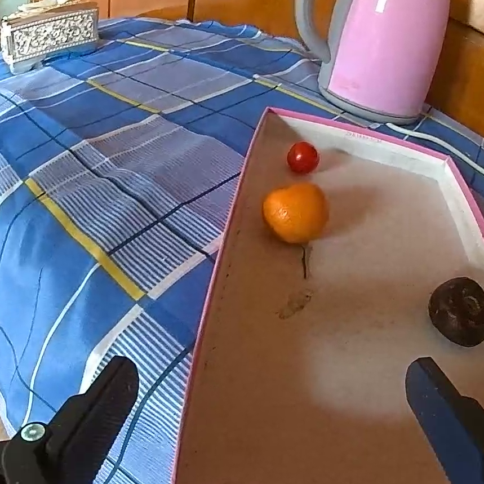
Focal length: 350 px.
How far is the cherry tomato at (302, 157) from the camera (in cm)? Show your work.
Physical span ≈ 2.8 cm
Edges: (290, 170), (314, 146)
Span in the image = sqrt((314 - 290)^2 + (170 - 146)^2) = 34 px
Depth = focal length * physical span / span in the image = 350 * 2.8 / 34 = 28.8 cm
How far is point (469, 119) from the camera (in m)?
0.475
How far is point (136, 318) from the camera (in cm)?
17.5
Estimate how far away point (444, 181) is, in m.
0.303
